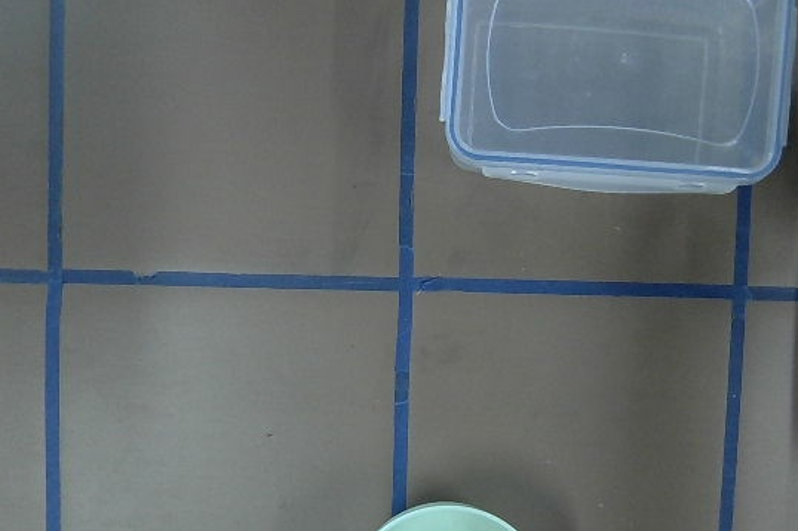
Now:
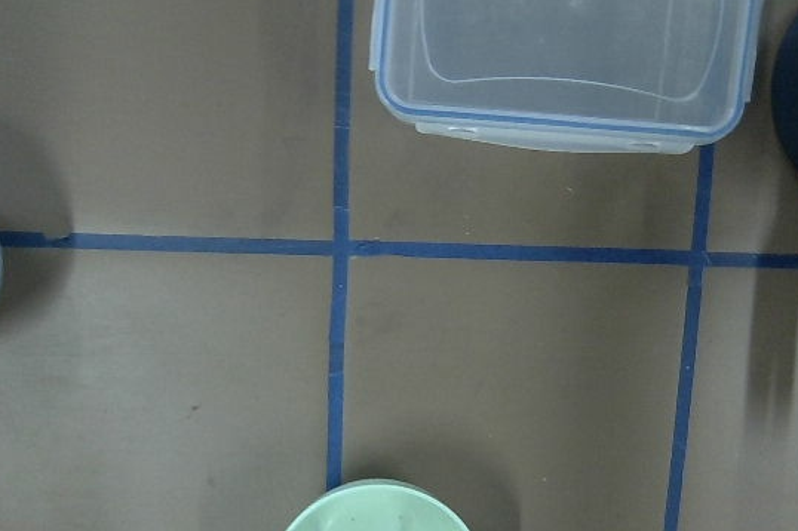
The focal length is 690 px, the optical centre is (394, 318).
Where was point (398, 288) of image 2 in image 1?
[459, 321]
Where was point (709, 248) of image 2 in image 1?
[751, 282]
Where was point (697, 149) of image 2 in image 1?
[738, 190]
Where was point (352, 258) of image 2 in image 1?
[416, 294]
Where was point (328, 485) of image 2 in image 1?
[395, 510]
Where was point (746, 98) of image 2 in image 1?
[783, 143]
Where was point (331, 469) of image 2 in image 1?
[397, 494]
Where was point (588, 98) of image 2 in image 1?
[637, 145]
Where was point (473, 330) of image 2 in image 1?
[531, 360]
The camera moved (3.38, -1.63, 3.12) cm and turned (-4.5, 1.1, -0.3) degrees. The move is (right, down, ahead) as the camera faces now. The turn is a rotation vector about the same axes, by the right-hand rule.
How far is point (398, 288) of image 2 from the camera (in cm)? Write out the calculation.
Same point in image 1: (459, 321)
Lens distortion: small
With the camera's turn undone = (459, 321) rotated by (4.5, -1.1, 0.3) degrees = (446, 267)
Parallax in x = 446 - 398 = 48 px
Pixels from centre = 446 - 394 = 52 px
Depth = (focal length * move right - pixels from centre * move ahead) / parallax = (690 * 3.38 - 52 * 3.12) / 48 = (2332.2 - 162.24) / 48 = 2169.96 / 48 = 45.2 cm
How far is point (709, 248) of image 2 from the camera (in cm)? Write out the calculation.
Same point in image 1: (751, 282)
Lens distortion: small
With the camera's turn undone = (751, 282) rotated by (4.5, -1.1, 0.3) degrees = (737, 230)
Parallax in x = 737 - 709 = 28 px
Pixels from centre = 737 - 394 = 343 px
Depth = (focal length * move right - pixels from centre * move ahead) / parallax = (690 * 3.38 - 343 * 3.12) / 28 = (2332.2 - 1070.16) / 28 = 1262.04 / 28 = 45.1 cm
